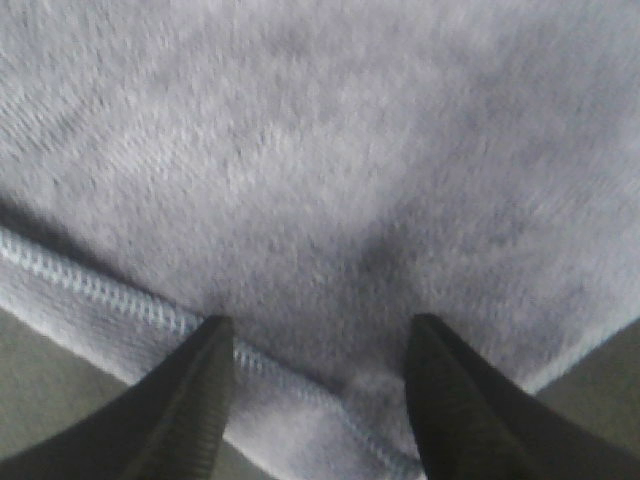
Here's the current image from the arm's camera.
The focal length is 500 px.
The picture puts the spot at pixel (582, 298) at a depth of 12.2 cm.
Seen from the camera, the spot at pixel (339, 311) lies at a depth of 12.2 cm.
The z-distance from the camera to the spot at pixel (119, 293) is 11.6 cm.
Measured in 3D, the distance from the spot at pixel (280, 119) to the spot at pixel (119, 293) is 5.5 cm.
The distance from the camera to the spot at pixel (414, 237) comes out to 11.8 cm.
